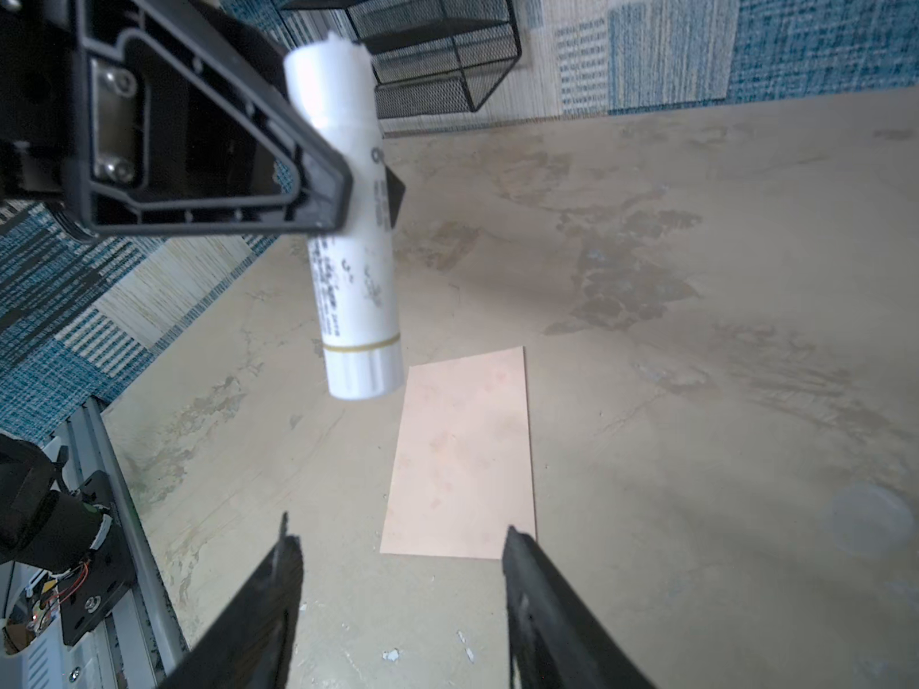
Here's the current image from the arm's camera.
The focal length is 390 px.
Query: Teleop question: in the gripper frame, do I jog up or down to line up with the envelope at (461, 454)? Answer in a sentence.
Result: For pointing at the envelope at (461, 454), the required vertical shift in the gripper frame is down.
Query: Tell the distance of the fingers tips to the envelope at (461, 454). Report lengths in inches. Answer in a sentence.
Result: The distance separating the envelope at (461, 454) from the fingertips is 8.7 in.
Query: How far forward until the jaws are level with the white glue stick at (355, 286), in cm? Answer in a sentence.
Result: The white glue stick at (355, 286) lies ahead of the gripper tips, along the gripper axis, by 4.2 cm.
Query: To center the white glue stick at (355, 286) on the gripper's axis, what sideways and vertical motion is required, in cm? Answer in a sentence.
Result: To center the white glue stick at (355, 286) on the tool axis, the gripper moves 1.2 cm to the left and 5.1 cm up.
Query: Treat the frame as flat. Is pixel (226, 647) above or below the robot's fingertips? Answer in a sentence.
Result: Pixel (226, 647) appears below the robot's fingertips in the frame.
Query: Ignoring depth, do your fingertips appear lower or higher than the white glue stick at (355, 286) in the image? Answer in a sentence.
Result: The fingertips are lower in the image.
